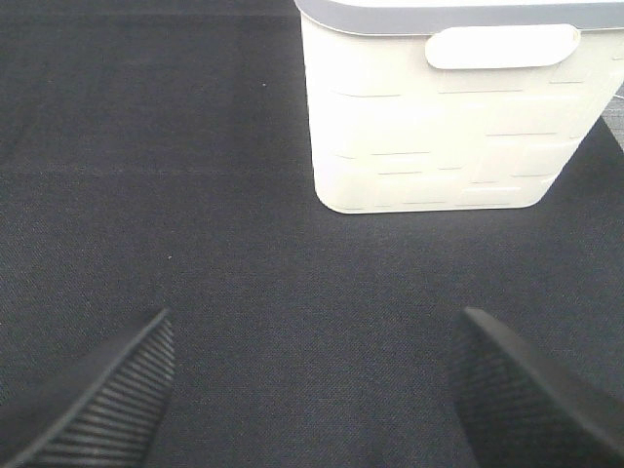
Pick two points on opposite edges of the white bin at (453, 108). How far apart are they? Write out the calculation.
True size ≈ 19.7 cm
Opposite edges: (308, 106), (605, 106)
Size in pixels = 605 - 308 = 297 px
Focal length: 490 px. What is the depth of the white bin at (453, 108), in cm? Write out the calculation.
Distance from the camera = focal length · true size / size in pixels = 490 · 19.7 / 297 = 32.5 cm
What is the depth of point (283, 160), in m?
0.466
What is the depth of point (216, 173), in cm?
45.5
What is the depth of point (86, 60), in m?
0.558
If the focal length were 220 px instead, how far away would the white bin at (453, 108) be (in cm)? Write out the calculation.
Distance from the camera = focal length · true size / size in pixels = 220 · 19.7 / 297 = 14.6 cm
